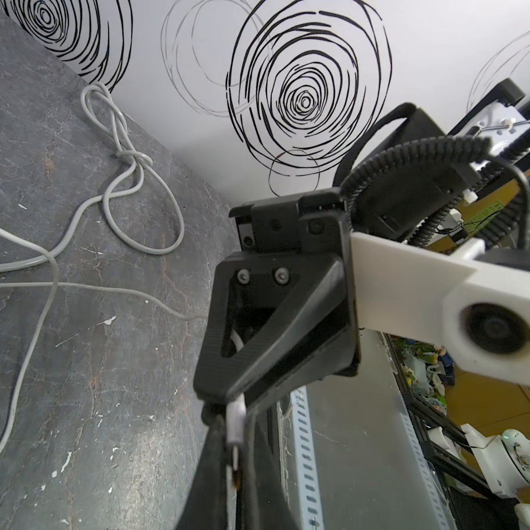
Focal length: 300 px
> Which direction along each gripper axis, and how far, to get the fingertips on the white charging plug seen at (236, 420)? Reply in plain English.
The white charging plug seen at (236, 420) is 0.1 centimeters right, 0.6 centimeters up and 0.1 centimeters forward.
